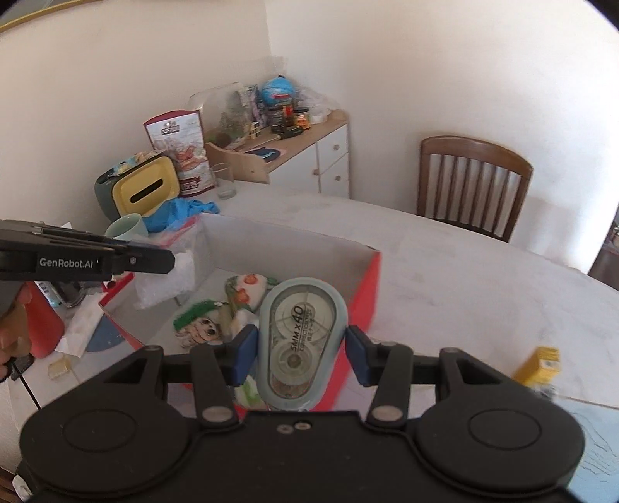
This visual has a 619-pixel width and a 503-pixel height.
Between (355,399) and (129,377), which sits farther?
(355,399)

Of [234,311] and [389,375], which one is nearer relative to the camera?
[389,375]

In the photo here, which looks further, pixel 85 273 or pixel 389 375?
pixel 85 273

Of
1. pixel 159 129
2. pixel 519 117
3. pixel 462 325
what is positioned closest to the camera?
pixel 462 325

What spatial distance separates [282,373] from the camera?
13.4cm

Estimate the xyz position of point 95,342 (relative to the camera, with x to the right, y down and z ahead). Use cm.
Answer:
(-34.5, 12.9, 37.4)

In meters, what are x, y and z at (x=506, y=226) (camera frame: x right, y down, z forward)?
(0.808, -0.148, 0.932)

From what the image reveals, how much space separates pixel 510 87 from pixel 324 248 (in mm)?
1005

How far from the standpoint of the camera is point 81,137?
0.533 meters

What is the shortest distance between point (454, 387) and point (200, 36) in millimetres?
1117

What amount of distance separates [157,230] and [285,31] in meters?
1.022

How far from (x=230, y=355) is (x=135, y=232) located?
505mm

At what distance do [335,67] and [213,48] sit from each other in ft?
1.617

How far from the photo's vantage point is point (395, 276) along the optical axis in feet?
1.412

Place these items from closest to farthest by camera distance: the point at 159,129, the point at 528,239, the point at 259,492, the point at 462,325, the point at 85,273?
the point at 259,492 → the point at 85,273 → the point at 462,325 → the point at 159,129 → the point at 528,239

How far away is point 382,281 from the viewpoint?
0.426 meters

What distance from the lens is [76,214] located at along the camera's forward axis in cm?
59.0

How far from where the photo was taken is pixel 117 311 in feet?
1.026

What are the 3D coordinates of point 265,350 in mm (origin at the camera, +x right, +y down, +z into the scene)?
(-18, 42, 136)

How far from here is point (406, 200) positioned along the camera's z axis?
1.215 metres

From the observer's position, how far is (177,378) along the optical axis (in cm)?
8.5

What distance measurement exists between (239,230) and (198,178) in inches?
15.22

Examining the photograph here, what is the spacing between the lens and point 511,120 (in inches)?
30.10
